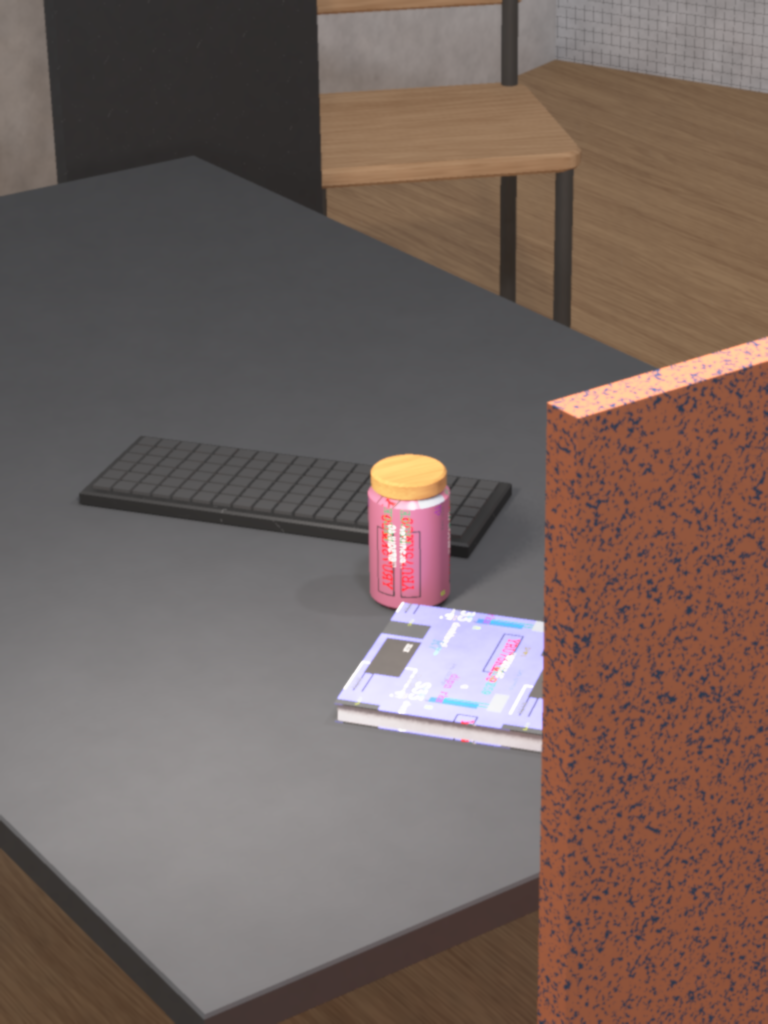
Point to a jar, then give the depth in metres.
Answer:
(409, 531), 1.864 metres

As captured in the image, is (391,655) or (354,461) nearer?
(391,655)

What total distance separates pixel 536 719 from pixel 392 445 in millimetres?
538

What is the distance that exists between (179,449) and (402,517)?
1.197 feet

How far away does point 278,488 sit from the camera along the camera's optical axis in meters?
2.078

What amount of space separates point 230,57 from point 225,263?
0.760 meters

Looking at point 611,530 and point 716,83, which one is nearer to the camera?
point 611,530

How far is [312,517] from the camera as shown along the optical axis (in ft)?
6.657

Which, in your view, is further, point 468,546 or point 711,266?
point 711,266

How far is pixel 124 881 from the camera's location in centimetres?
156.6

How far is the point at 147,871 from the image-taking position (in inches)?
62.06

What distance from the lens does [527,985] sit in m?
2.480

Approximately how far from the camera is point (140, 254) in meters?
2.692

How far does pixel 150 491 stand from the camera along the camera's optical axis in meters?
2.076

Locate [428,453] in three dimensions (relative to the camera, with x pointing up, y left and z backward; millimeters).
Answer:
(54, -41, -2182)

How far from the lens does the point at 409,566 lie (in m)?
1.878

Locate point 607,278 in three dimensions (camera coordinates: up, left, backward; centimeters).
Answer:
(43.4, -41.6, -441.6)

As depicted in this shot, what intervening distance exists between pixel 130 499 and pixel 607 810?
109.2 cm
